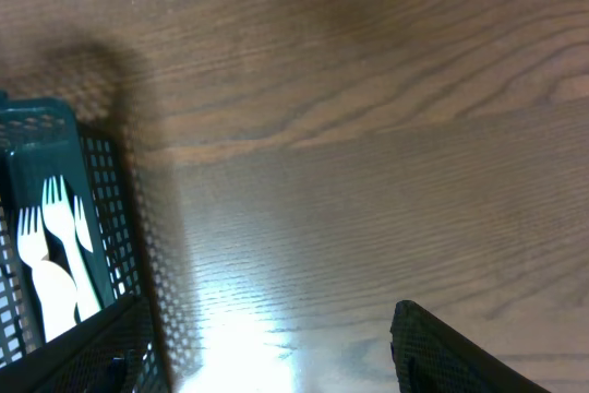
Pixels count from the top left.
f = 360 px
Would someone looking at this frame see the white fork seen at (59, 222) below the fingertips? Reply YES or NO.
NO
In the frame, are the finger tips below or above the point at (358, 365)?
above
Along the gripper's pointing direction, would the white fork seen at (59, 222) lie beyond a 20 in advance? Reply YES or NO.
NO
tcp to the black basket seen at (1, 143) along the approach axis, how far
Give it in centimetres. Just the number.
20.8
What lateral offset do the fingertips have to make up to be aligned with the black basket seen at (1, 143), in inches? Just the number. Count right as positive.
-8.7
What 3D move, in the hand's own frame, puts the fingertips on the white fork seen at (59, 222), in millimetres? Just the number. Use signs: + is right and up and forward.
-183, -77, 195
